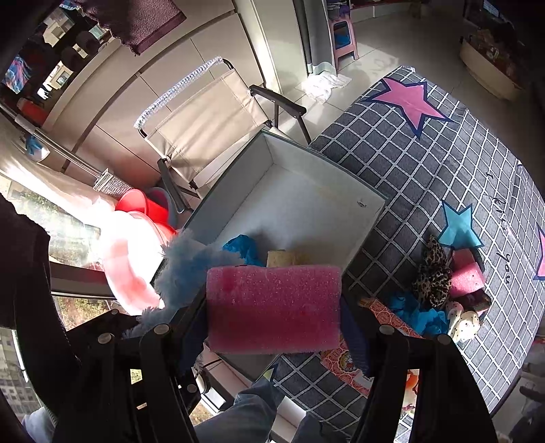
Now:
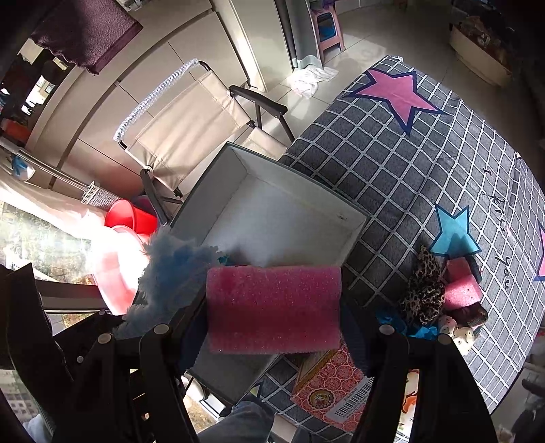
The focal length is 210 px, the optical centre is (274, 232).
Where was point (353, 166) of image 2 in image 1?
[369, 162]
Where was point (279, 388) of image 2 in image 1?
[293, 371]
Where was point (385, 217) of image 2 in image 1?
[397, 209]
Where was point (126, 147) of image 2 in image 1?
[146, 136]
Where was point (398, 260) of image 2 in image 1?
[409, 248]
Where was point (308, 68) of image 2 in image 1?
[322, 74]
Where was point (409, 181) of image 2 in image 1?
[419, 178]
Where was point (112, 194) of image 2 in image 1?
[125, 183]
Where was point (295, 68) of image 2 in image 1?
[309, 74]
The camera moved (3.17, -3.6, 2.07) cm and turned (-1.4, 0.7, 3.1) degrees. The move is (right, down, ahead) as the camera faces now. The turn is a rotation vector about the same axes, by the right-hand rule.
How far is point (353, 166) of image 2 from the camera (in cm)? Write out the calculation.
Match in image 1: (369, 162)
Lens distortion: too large to triangulate
Estimated depth ≈ 32.0 cm
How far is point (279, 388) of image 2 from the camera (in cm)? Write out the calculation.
Match in image 1: (293, 371)
Lens distortion: too large to triangulate
Estimated depth ≈ 27.0 cm
